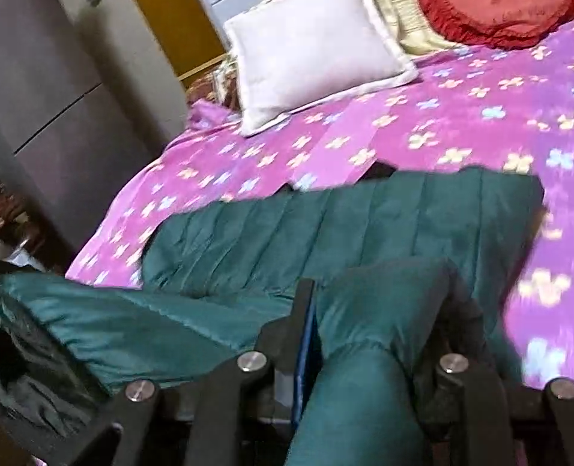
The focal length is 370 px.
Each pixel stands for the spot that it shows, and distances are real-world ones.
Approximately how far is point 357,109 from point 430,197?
420 millimetres

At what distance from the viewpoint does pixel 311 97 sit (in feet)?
2.523

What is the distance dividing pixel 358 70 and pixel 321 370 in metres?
0.752

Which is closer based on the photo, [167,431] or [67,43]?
[167,431]

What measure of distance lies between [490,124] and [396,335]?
1.492 ft

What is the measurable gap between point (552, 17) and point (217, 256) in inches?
33.39

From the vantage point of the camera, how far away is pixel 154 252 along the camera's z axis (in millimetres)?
428

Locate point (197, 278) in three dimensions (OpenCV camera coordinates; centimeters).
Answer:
(-9.0, 4.6, 36.1)

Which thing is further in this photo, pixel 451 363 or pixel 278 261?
pixel 278 261

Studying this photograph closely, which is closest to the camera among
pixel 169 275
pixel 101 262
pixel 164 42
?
pixel 169 275

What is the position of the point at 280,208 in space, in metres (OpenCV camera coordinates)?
(-0.007, -0.025, 0.384)

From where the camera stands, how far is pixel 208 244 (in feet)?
1.288

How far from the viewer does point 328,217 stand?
34.4 centimetres

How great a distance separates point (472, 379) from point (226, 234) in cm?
33.7

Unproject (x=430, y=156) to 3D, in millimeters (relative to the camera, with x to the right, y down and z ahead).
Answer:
(186, -99, 446)

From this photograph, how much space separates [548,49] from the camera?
526 millimetres

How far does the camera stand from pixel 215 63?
4.363ft

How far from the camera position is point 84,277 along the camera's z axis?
716 millimetres

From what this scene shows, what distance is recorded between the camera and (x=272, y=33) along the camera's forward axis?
2.621 ft

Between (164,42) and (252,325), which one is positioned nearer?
(252,325)

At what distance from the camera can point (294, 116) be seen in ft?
2.550

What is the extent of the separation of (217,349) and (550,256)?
0.274m

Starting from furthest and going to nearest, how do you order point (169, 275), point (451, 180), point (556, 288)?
point (169, 275) → point (451, 180) → point (556, 288)
